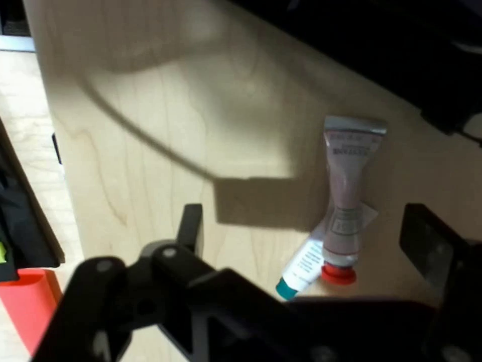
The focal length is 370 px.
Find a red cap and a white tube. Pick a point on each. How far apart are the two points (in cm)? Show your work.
Red cap: at (339, 275), depth ≈ 17.9 cm
White tube: at (355, 134), depth ≈ 16.7 cm
Offset across the image ≈ 6.7 cm
Depth offset = 17.9 - 16.7 = 1.2 cm
Total distance = √(offset across the image² + depth offset²) = √(6.7² + 1.2²) = 6.8 cm
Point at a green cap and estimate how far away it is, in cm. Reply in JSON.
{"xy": [285, 292], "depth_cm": 20.5}
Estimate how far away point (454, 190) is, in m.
0.18
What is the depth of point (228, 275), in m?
0.10
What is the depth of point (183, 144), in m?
0.18
